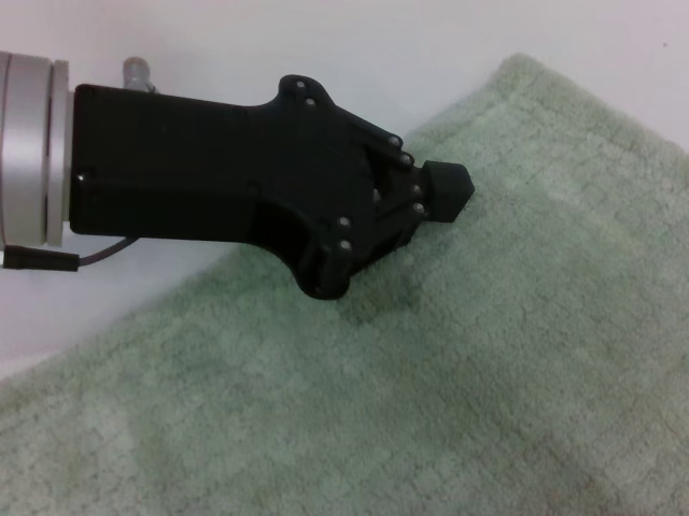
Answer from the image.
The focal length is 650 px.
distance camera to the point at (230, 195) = 200 mm
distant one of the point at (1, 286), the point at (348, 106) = The point at (348, 106)
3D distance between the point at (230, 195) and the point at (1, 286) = 128 mm
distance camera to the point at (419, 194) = 239 mm
